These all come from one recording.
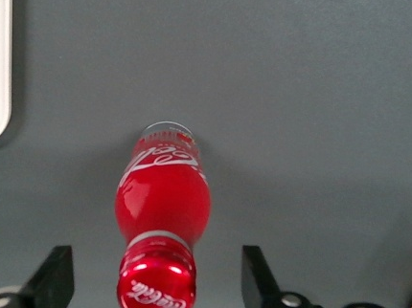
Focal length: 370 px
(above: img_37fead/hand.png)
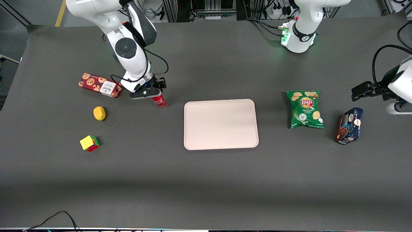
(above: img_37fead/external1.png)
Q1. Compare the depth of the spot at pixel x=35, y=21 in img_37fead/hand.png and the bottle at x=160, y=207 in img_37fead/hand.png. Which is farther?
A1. the spot at pixel x=35, y=21 in img_37fead/hand.png

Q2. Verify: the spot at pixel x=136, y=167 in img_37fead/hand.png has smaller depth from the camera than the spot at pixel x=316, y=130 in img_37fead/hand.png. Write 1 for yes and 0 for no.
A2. 1

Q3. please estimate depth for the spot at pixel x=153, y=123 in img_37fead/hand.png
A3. 294 mm

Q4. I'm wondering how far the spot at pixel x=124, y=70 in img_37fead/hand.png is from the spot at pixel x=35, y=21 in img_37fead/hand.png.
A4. 76 mm

